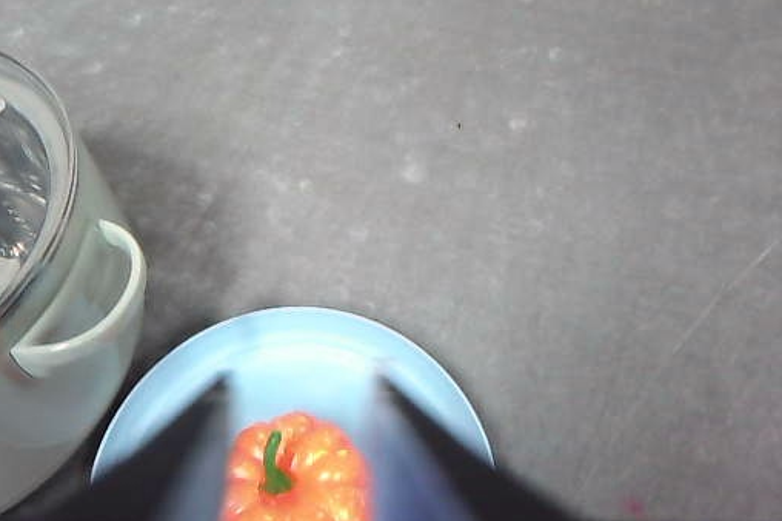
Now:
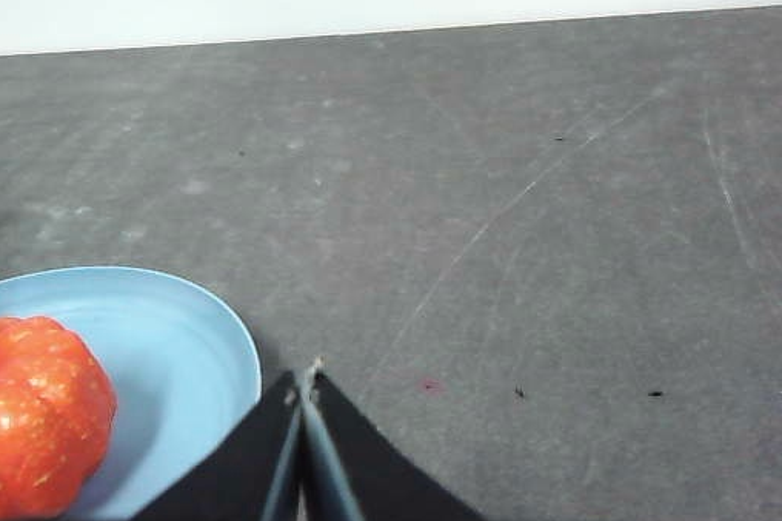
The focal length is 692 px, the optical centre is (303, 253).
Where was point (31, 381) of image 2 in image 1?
[336, 516]
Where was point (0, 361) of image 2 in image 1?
[306, 483]
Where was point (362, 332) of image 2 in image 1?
[577, 424]
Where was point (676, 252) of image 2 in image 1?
out of view
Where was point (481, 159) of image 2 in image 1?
[718, 197]
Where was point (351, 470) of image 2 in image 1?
on the gripper
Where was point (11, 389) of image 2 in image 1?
out of view
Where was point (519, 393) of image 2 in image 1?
out of view
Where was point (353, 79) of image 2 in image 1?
[585, 13]
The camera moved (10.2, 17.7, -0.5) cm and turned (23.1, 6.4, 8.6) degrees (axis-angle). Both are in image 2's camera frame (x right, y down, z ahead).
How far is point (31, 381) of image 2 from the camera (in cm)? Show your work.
Same point in image 1: (336, 516)
Lens distortion: small
Corrected for the turn = (336, 516) rotated by (-23.1, -6.4, -8.6) degrees = (332, 912)
Parallax in y = 912 − 381 = 531 px
Pixels from centre = 912 − 253 = 659 px
Depth = (focal length × move down − pixels from centre × move ahead) / parallax = (692 × 17.7 − 659 × (-0.5)) / 531 = (12248.4 − (-329.5)) / 531 = 12577.9 / 531 = 23.7 cm
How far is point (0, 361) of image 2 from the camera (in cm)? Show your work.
Same point in image 1: (306, 483)
Lens distortion: small
Corrected for the turn = (306, 483) rotated by (-23.1, -6.4, -8.6) degrees = (287, 868)
Parallax in y = 868 − 361 = 507 px
Pixels from centre = 868 − 253 = 615 px
Depth = (focal length × move down − pixels from centre × move ahead) / parallax = (692 × 17.7 − 615 × (-0.5)) / 507 = (12248.4 − (-307.5)) / 507 = 12555.9 / 507 = 24.8 cm
